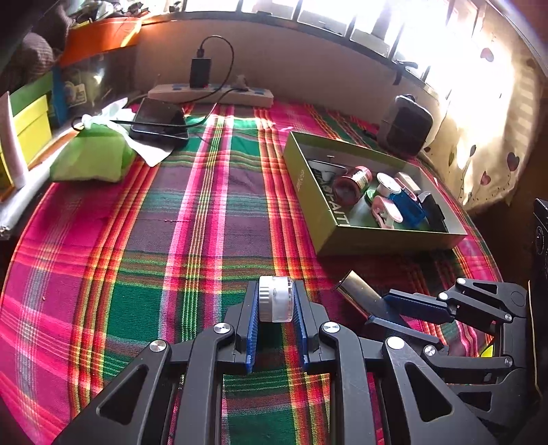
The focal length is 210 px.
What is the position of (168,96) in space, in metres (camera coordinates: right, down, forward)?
(-0.200, -0.261, 0.304)

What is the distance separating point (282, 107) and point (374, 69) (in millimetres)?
308

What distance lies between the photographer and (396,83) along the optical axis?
0.402m

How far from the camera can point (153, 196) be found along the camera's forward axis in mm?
165

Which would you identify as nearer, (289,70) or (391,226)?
(391,226)

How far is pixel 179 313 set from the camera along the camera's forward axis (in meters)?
0.113

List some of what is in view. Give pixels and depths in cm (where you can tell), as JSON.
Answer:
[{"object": "small white round jar", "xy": [275, 299], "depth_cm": 10.9}, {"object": "power strip", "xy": [212, 93], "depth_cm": 32.2}, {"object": "sunny window", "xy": [393, 20]}]

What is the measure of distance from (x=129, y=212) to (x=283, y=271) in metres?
0.137

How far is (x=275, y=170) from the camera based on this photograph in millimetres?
225

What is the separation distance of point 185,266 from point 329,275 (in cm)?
10.5

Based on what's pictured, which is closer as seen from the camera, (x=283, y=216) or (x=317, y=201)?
(x=317, y=201)

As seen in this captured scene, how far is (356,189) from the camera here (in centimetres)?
19.0

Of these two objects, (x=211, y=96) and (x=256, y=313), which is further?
(x=211, y=96)

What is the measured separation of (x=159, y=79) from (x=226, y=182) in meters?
0.462

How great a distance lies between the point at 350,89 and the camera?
0.447 metres

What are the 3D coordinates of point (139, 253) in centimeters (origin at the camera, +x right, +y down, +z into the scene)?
(-9.6, 1.5, 13.0)

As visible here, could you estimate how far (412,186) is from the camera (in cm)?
25.6

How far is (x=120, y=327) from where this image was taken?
0.095 m
